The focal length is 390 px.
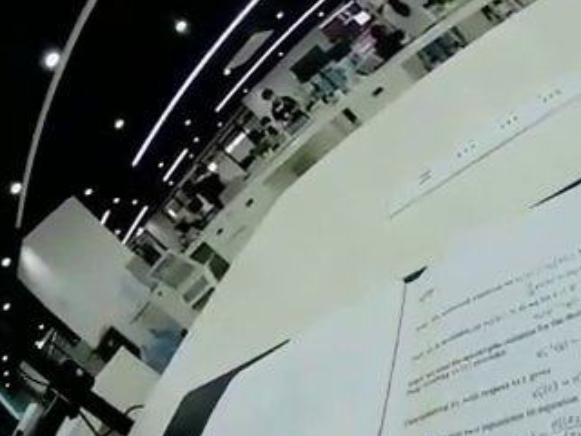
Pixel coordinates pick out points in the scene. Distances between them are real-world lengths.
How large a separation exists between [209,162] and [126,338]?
2758 mm

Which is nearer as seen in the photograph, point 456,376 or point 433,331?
point 456,376

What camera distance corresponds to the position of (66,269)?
3.979 m

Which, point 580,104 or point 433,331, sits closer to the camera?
point 433,331

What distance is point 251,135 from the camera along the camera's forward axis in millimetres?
5587

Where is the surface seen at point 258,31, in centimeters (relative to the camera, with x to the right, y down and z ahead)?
(-54.6, -305.7, 573.1)

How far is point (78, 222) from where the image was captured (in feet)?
14.625

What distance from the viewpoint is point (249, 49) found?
5.783 metres

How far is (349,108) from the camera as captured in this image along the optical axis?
2.177 metres

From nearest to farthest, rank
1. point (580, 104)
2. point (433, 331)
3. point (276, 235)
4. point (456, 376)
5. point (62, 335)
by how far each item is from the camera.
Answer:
point (456, 376)
point (433, 331)
point (580, 104)
point (276, 235)
point (62, 335)

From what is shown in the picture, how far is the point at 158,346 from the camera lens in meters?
3.650

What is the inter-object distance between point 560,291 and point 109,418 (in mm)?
610

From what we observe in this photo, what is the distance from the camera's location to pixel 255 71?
19.044ft

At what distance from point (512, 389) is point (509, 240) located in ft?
0.256

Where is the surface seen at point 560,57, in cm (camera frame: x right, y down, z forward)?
(25.8, -17.7, 29.0)

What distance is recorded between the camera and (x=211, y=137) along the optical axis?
18.866 ft

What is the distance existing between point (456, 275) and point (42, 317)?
5.740m

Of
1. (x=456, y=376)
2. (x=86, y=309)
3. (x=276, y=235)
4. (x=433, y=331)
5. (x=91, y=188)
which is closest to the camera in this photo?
(x=456, y=376)

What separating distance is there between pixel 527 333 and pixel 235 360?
0.284 meters

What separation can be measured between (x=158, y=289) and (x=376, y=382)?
3473 mm

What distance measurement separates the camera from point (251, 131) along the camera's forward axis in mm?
5592

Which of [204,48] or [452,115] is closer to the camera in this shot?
[452,115]

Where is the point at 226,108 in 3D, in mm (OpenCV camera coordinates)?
(-1002, -1734, 5779)
